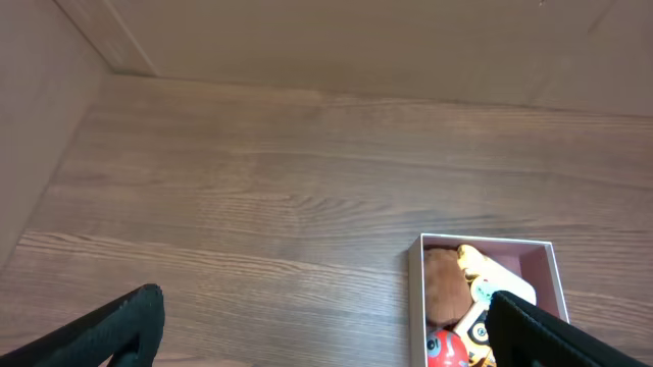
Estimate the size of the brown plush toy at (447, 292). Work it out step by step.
Physical span: about 10.5 cm
Edges: (446, 250), (449, 325)
Span in pixels = sqrt((449 - 446)^2 + (325 - 250)^2) = 75 px
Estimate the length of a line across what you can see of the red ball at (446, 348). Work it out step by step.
Physical span: about 5.1 cm
Edges: (427, 348), (465, 348)
Span in pixels = 465 - 427 = 38 px
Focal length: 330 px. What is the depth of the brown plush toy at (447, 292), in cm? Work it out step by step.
Depth = focal length * physical span / span in pixels = 330 * 10.5 / 75 = 46.2 cm
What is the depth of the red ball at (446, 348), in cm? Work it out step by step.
Depth = focal length * physical span / span in pixels = 330 * 5.1 / 38 = 44.3 cm
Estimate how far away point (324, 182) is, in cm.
62.9
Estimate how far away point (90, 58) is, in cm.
69.2
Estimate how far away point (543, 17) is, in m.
0.512
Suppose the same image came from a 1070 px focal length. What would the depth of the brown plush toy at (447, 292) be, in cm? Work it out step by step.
Depth = focal length * physical span / span in pixels = 1070 * 10.5 / 75 = 149.8 cm
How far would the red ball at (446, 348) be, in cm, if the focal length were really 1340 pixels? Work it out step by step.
Depth = focal length * physical span / span in pixels = 1340 * 5.1 / 38 = 179.8 cm
